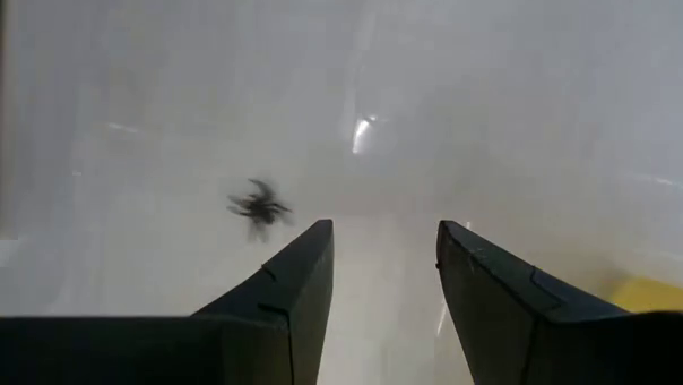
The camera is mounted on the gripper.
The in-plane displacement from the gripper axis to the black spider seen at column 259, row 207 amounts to 65 millimeters to the left and 28 millimeters down.
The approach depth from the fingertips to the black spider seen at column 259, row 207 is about 85 millimeters.
